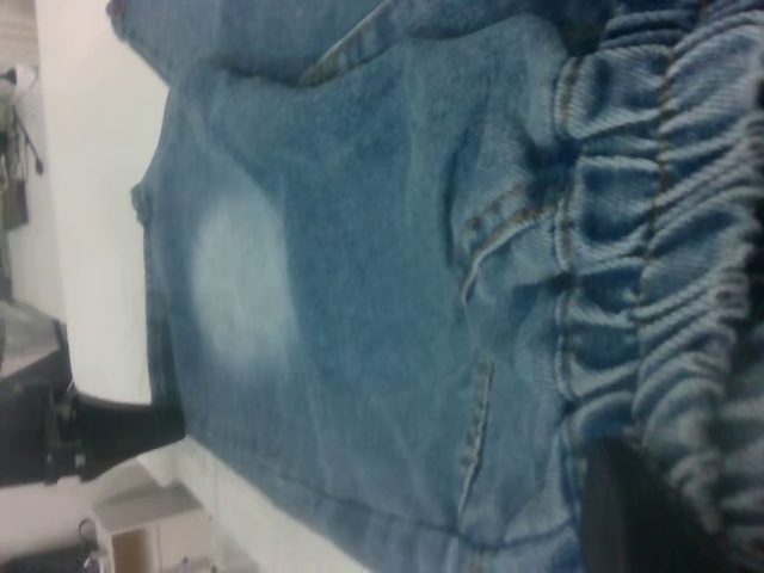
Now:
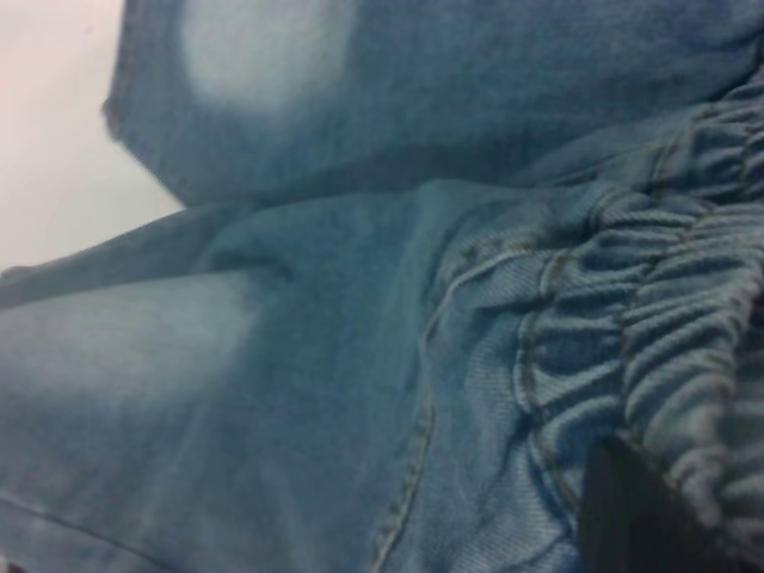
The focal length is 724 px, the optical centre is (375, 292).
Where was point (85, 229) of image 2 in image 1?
[123, 149]
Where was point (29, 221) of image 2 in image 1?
[87, 143]
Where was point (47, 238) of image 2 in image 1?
[99, 160]
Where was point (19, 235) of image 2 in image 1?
[81, 158]
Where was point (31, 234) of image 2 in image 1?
[89, 157]
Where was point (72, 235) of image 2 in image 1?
[115, 156]
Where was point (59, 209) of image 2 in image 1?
[104, 129]
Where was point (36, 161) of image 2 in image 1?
[86, 79]
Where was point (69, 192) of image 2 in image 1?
[110, 110]
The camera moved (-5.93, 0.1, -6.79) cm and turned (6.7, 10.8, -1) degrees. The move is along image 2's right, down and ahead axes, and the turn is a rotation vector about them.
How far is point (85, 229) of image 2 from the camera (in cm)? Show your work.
In image 1: (123, 149)
Lens distortion: small
Without the rotation = (123, 149) rotated by (-6.7, -10.8, 1) degrees = (-35, 221)
Disparity in x = -35 − 85 = -120 px
Pixels from centre = -35 − 375 = -410 px
Depth = (focal length × move right − pixels from centre × move ahead) ÷ disparity = (724 × (-5.93) − (-410) × (-6.79)) ÷ (-120) = (-4293.32 − 2783.9) ÷ (-120) = -7077.22 ÷ (-120) = 59.0 cm
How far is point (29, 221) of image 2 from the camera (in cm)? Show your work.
In image 1: (87, 143)
Lens distortion: small
Without the rotation = (87, 143) rotated by (-6.7, -10.8, 1) degrees = (-77, 213)
Disparity in x = -77 − 29 = -106 px
Pixels from centre = -77 − 375 = -452 px
Depth = (focal length × move right − pixels from centre × move ahead) ÷ disparity = (724 × (-5.93) − (-452) × (-6.79)) ÷ (-106) = (-4293.32 − 3069.08) ÷ (-106) = -7362.4 ÷ (-106) = 69.5 cm
